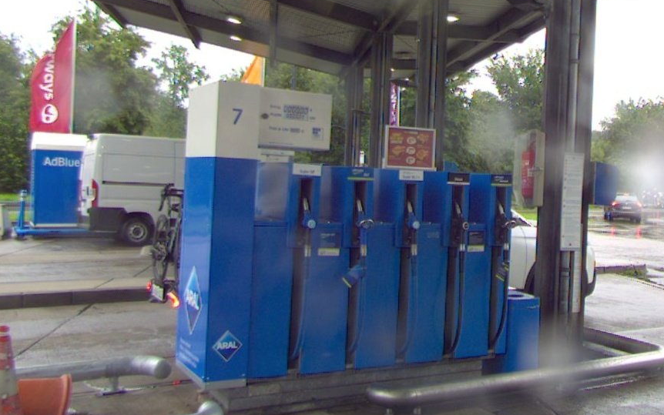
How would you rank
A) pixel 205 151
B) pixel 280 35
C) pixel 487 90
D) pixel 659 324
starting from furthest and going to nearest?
1. pixel 487 90
2. pixel 280 35
3. pixel 659 324
4. pixel 205 151

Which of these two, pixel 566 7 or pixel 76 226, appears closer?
pixel 566 7

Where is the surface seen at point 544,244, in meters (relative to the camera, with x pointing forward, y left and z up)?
(6.29, -1.82, -0.31)

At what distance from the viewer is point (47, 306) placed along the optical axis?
880 cm

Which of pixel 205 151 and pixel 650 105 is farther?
pixel 650 105

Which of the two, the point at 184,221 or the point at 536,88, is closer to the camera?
the point at 184,221

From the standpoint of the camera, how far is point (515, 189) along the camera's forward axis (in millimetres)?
6153

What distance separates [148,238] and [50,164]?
12.6 metres

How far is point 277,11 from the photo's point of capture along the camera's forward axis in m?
20.0

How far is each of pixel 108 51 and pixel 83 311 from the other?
1387 inches

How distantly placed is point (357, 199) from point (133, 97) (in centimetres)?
4057

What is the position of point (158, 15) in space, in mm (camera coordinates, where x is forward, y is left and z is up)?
(23876, 5186, 5642)

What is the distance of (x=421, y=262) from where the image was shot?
17.8 ft

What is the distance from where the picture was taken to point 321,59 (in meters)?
26.4

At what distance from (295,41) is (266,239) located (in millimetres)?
18597

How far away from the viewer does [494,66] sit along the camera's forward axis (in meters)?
62.3

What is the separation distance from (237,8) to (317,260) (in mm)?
16489

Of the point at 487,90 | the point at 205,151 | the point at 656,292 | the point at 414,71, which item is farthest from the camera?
the point at 487,90

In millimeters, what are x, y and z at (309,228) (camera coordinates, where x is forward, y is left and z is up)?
(5005, 134, -129)

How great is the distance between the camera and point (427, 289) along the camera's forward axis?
5.44 metres

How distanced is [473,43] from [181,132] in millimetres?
19015

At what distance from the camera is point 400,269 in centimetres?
532

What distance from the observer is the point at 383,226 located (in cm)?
525
